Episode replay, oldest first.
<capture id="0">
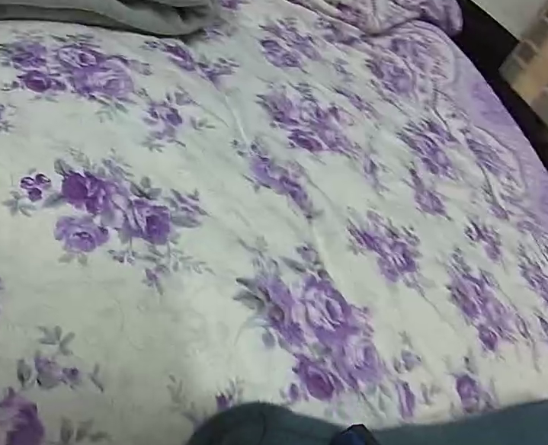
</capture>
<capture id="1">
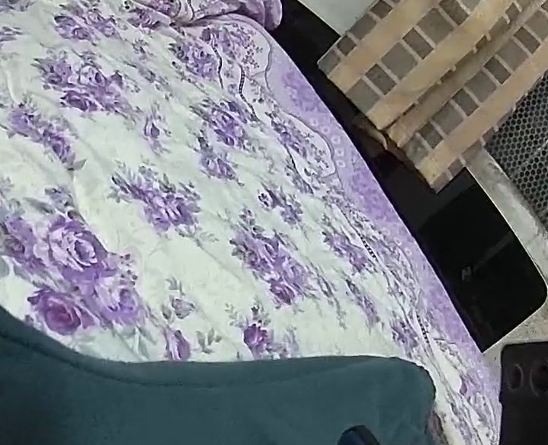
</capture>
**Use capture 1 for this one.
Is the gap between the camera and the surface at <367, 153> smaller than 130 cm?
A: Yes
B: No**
A

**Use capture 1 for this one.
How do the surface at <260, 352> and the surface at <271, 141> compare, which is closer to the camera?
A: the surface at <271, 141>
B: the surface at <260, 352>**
B

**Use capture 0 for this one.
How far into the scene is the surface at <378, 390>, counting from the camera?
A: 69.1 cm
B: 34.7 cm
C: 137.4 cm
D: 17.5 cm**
D

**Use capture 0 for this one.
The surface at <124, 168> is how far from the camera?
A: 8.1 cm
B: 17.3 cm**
B

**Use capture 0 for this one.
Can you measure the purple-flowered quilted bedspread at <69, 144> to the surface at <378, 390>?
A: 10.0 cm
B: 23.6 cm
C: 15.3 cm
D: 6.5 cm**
C

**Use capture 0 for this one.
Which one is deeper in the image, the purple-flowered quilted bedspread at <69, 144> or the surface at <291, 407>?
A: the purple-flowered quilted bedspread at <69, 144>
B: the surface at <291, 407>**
A

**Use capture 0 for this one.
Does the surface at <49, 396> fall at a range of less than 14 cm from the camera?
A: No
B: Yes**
B

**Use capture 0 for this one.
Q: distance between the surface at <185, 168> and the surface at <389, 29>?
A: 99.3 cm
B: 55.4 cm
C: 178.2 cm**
B

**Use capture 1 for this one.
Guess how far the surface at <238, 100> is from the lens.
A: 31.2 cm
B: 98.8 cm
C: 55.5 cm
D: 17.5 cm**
C

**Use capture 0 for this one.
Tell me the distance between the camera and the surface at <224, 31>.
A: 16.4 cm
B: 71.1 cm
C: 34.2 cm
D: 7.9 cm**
C

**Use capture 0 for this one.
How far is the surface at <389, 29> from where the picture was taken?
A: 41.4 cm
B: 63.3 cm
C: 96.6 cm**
B

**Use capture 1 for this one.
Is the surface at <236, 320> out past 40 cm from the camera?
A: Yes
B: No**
B

